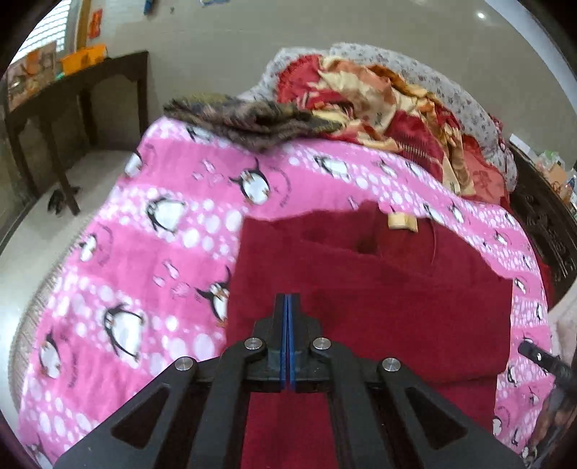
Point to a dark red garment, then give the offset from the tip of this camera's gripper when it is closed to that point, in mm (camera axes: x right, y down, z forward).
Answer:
(379, 289), offset (92, 13, 78)

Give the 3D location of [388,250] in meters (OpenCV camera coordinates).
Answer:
(0.120, 0.010, 0.249)

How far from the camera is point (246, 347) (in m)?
0.074

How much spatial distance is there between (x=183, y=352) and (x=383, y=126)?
0.715 metres

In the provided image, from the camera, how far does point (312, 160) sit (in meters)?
0.282

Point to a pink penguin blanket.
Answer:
(144, 253)

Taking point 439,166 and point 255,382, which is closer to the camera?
point 255,382

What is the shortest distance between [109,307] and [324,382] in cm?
21.8

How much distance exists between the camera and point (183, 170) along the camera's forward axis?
257 millimetres

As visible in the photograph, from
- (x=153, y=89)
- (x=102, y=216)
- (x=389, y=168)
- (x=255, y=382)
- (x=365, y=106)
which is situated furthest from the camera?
(x=153, y=89)

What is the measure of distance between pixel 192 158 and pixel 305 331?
0.265 metres

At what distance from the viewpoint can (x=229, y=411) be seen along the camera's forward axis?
4.4 cm

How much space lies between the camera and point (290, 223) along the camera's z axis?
0.243 metres

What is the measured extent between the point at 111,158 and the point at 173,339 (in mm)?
1838

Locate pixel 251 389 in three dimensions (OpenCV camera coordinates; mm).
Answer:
(-13, 51, 64)

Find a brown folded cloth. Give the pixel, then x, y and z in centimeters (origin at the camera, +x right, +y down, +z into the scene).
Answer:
[248, 118], at (-4.5, -13.9, 22.0)

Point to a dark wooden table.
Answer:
(75,90)

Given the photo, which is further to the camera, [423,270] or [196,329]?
[423,270]

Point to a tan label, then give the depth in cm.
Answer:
(402,221), 25.6 cm

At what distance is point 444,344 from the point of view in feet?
0.604

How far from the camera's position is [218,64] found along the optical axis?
92.1cm

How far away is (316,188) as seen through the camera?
10.28 inches
